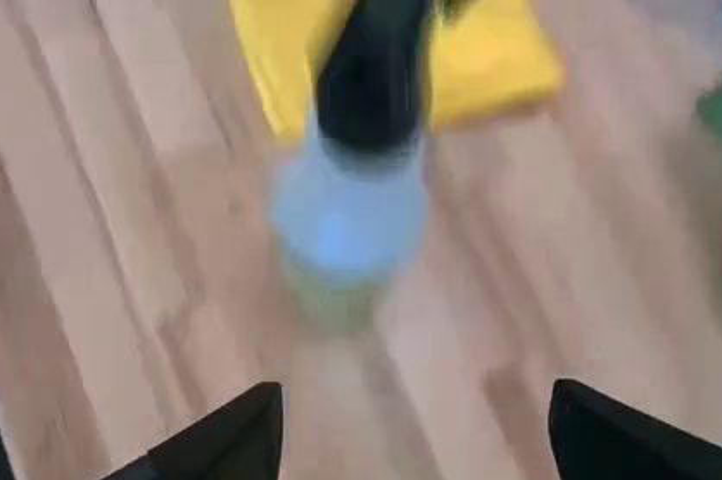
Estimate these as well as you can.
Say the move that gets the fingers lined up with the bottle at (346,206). 2.1 cm left, 1.6 cm up.
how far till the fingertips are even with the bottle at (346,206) 13.4 cm.
